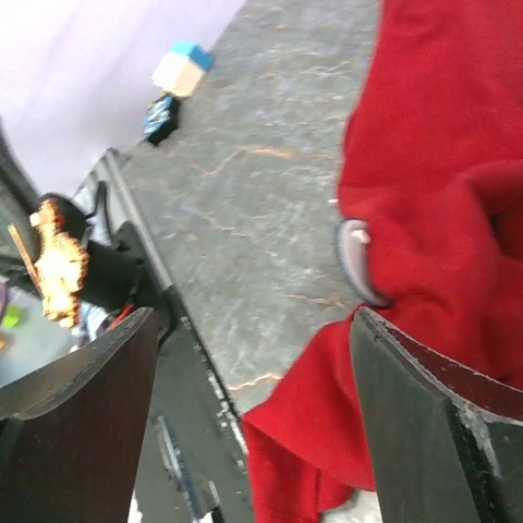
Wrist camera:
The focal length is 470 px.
Suppose the frame were flipped horizontally; would the small round disc near (354,256) then be rightward of the small gold brooch near (58,267)?
=> no
If the photo is rotated 180 degrees, on which side of the small gold brooch near (58,267) does the small round disc near (354,256) appear, right or left?
=> left
